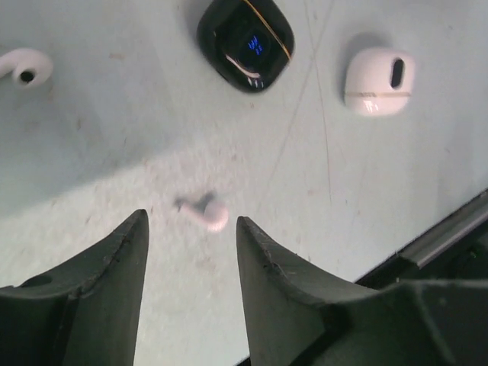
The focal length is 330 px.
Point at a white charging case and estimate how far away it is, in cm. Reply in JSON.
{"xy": [380, 72], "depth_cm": 20.9}
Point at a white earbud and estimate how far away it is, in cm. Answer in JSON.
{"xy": [26, 62], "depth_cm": 13.1}
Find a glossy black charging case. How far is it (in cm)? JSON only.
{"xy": [244, 34], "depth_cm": 16.1}
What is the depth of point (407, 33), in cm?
24.1
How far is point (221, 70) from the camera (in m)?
0.17
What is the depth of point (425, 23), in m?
0.25
